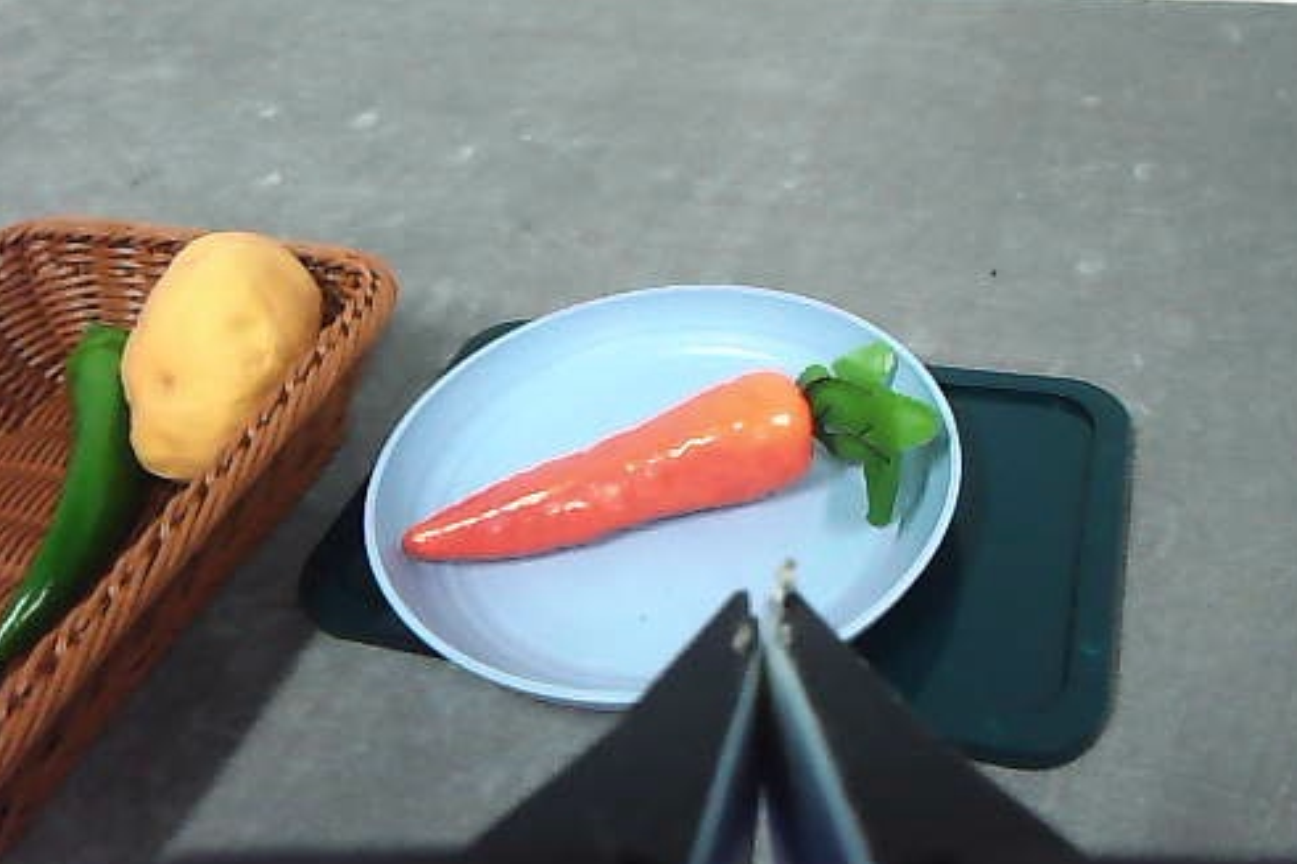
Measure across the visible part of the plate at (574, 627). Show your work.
Real span ~ 19.6 cm
Edge pixels: (376, 575), (944, 399)
Span in the image = sqrt((944 - 376)**2 + (575 - 399)**2) = 595 px
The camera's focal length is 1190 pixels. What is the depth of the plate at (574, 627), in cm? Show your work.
Distance = focal length * real span / span in the image = 1190 * 19.6 / 595 = 39.2 cm
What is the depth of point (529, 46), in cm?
74.8
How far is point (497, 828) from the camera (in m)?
0.08
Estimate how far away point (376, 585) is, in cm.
40.8
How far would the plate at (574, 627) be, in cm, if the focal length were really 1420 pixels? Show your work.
Distance = focal length * real span / span in the image = 1420 * 19.6 / 595 = 46.8 cm
